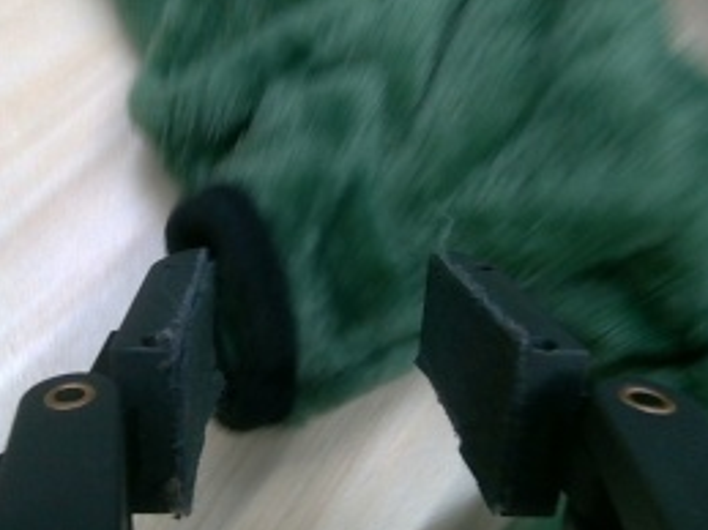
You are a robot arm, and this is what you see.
Estimate the camera's range to the spot at pixel x=676, y=1.
~23.4 centimetres.
Estimate the camera's range to the green fleece garment at x=509, y=137.
~15.3 centimetres.
Estimate the camera's range to the black cuff at x=250, y=307.
~10.7 centimetres.
Estimate the camera's range to the spot at pixel x=466, y=378.
~8.7 centimetres.
